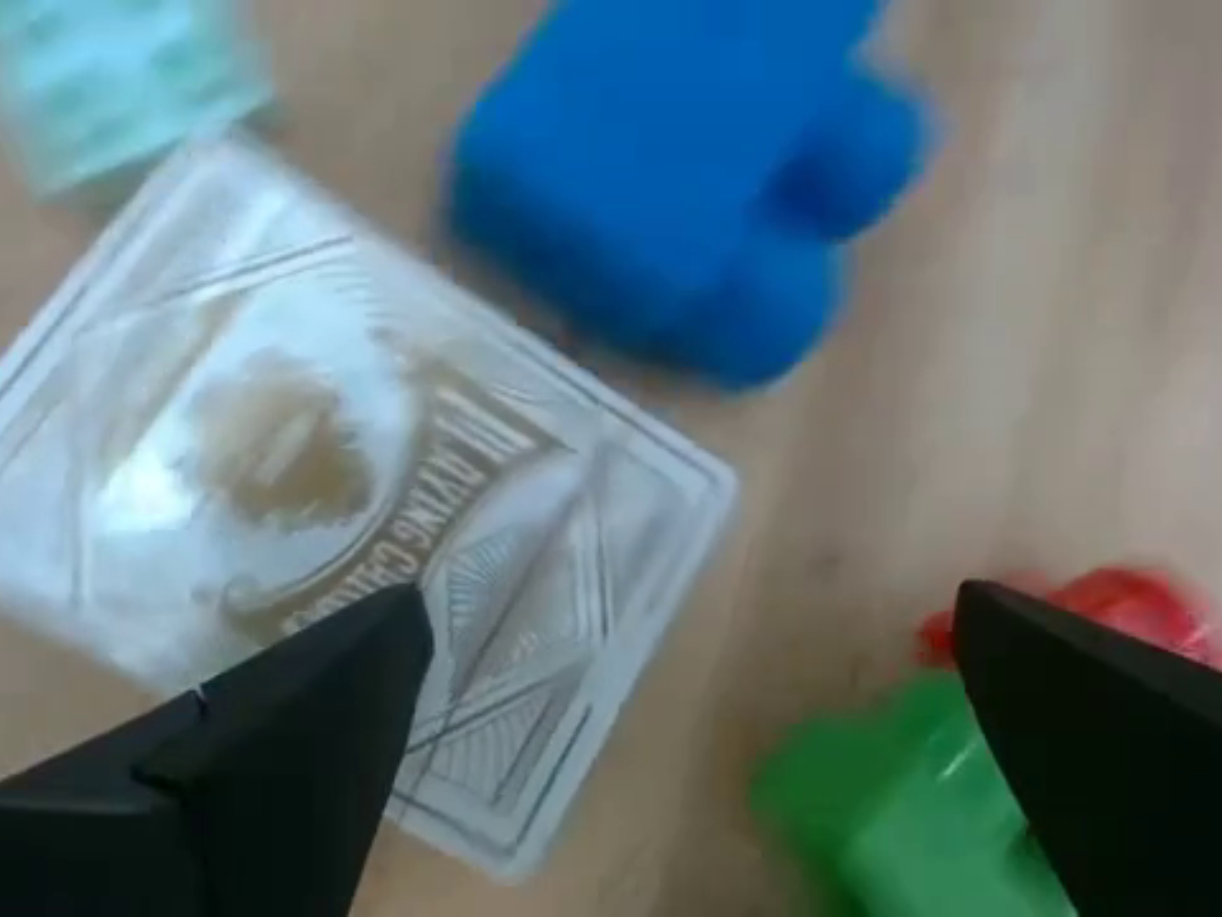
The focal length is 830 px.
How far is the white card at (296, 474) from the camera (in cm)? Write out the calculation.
True size ≈ 9.8 cm
Opposite edges: (27, 326), (642, 666)
Size in the image = √((642 − 27)² + (666 − 326)²) = 703 px
Distance from the camera = focal length × true size ÷ size in the image = 830 × 9.8 ÷ 703 = 11.6 cm
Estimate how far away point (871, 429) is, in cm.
13.9
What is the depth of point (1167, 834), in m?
0.071
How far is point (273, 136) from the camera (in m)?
0.115
